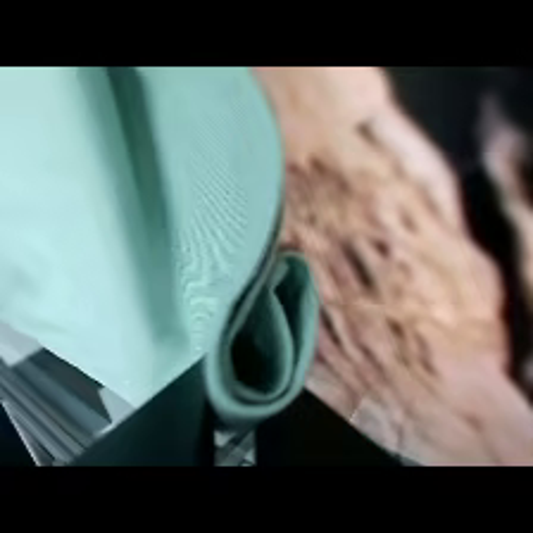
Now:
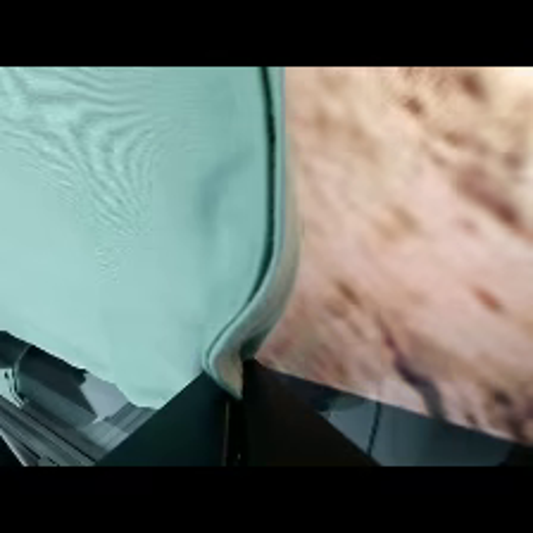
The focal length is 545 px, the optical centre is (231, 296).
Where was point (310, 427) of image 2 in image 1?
on the gripper
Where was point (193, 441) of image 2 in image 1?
on the gripper
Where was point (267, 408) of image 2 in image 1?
on the gripper
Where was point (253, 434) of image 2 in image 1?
on the gripper
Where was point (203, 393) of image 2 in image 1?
on the gripper
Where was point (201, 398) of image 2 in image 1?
on the gripper
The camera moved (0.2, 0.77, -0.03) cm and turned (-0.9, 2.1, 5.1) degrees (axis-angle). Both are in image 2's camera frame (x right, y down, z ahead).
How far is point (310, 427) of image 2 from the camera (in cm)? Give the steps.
In image 1: it moves with the camera, so can't triangulate
Estimated depth ≈ 13.7 cm
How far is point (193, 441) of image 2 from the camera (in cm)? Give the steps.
In image 1: it moves with the camera, so can't triangulate
Estimated depth ≈ 12.9 cm
